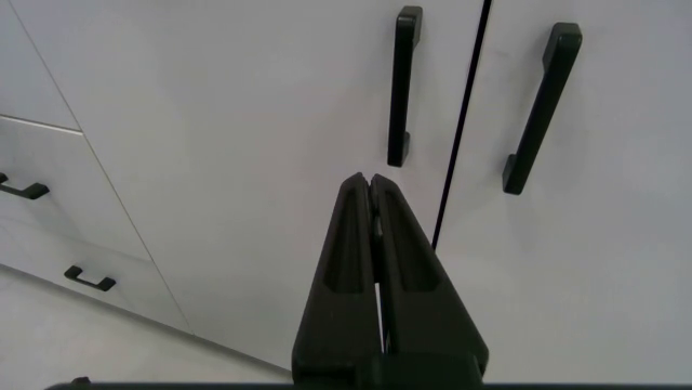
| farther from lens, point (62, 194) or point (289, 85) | Point (62, 194). |
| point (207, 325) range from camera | 61.4 cm. |
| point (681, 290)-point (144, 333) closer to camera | Point (681, 290). |
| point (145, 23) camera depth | 23.1 cm. |
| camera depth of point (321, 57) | 21.2 cm. |
